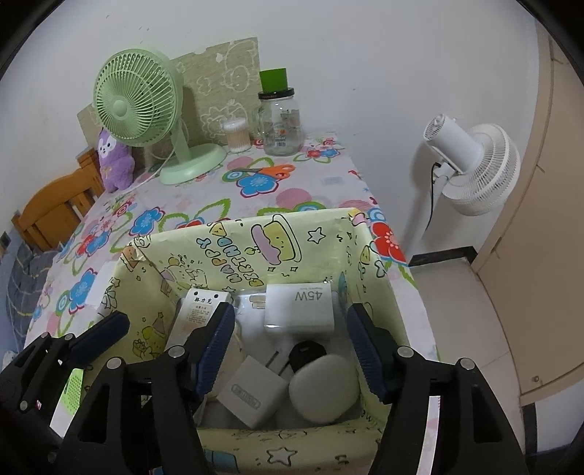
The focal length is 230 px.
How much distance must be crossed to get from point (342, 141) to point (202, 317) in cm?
57.6

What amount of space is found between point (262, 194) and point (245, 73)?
0.349m

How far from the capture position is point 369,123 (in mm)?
525

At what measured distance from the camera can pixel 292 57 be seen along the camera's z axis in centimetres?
38.9

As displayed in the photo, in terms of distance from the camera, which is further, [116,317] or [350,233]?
[350,233]

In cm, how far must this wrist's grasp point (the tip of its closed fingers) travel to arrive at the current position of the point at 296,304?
5.1

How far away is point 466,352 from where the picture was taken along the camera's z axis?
731 millimetres

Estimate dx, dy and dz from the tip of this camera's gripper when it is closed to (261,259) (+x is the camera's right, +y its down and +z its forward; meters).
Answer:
(-0.024, -0.029, 0.050)

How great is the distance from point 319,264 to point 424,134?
0.529m

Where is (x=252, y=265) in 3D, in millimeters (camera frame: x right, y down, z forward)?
(-31, 12, 183)

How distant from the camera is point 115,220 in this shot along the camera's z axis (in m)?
0.378

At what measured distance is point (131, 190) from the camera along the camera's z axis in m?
0.458

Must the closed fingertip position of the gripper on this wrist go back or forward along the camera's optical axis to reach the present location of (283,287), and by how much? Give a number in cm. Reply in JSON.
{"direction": "forward", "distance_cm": 6.1}

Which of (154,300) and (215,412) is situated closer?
(215,412)

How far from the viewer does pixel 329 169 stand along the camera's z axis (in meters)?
0.387

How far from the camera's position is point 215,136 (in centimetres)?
52.9

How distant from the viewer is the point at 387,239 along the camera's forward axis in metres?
0.262

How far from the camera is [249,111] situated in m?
0.488

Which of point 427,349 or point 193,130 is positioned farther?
point 193,130

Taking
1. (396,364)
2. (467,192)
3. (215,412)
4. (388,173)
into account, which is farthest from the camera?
(388,173)

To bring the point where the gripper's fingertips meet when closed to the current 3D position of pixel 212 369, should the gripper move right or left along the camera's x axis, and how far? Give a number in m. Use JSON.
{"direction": "left", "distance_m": 0.032}

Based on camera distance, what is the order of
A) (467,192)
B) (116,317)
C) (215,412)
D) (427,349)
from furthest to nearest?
1. (467,192)
2. (427,349)
3. (215,412)
4. (116,317)

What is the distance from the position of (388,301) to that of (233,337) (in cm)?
13.4

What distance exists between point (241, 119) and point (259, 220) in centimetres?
42.1

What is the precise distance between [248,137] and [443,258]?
1.170 m

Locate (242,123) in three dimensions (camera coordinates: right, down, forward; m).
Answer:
(-0.109, -0.288, 0.446)

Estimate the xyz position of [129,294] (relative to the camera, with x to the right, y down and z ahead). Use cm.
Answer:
(-13.1, 3.6, 14.6)
